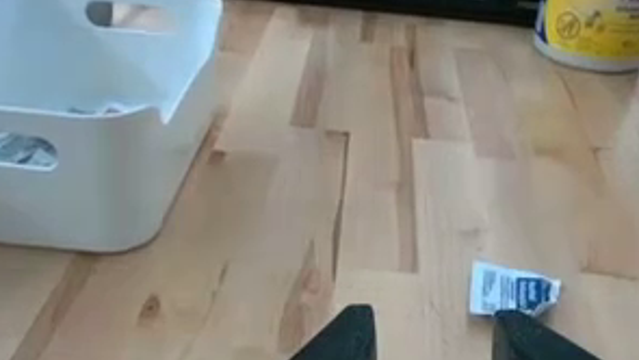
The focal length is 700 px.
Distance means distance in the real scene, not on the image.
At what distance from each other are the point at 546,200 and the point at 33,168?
0.291 m

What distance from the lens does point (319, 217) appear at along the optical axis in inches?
15.80

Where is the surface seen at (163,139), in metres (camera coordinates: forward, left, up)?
(0.364, 0.078, 0.020)

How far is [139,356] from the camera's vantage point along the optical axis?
0.307 m

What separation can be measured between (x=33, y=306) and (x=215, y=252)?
0.294ft

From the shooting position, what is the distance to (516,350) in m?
0.088

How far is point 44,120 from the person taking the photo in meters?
0.317

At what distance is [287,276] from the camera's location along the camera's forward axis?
0.357 meters

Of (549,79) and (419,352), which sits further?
(549,79)

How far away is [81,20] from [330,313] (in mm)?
289

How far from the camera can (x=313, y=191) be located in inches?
16.75

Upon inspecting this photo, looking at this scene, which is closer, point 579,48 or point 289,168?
point 289,168

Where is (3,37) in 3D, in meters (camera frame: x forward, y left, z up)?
(0.456, 0.195, 0.088)

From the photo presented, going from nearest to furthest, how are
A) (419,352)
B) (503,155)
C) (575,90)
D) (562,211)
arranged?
(419,352) < (562,211) < (503,155) < (575,90)

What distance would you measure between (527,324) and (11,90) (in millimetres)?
437

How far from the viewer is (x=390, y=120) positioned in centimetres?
51.2

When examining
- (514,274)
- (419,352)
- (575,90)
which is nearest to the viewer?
(419,352)

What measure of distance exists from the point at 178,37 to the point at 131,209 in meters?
0.177

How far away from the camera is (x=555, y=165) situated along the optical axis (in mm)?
469

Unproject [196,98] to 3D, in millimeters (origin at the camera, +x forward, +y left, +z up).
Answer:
(424, 72, 47)

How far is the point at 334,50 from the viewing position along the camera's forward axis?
2.007 ft

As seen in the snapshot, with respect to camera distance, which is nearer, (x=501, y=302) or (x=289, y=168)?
(x=501, y=302)

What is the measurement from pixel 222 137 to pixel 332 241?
0.130 meters
